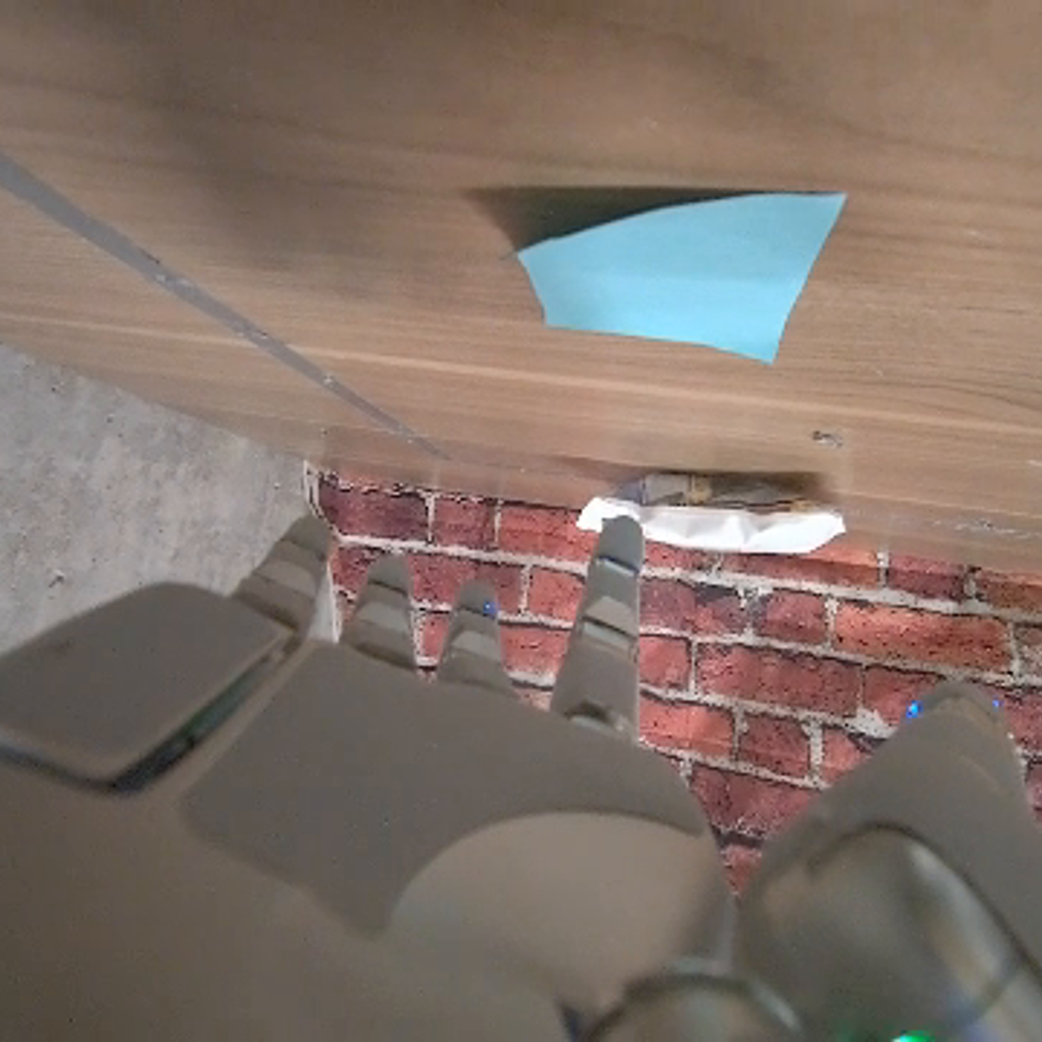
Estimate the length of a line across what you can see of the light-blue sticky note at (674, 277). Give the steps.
Physical size ~ 7.2 cm
Edges: (531, 277), (806, 277)
Apparent size = 806 - 531 = 275 px
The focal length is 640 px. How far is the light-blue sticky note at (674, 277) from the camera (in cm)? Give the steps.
Distance from the camera = focal length * physical size / apparent size = 640 * 7.2 / 275 = 16.8 cm
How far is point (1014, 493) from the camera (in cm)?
36.0
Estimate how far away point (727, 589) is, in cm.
80.1
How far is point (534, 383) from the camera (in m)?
0.29
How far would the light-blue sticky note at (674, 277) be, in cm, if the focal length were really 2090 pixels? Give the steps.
Distance from the camera = focal length * physical size / apparent size = 2090 * 7.2 / 275 = 54.7 cm
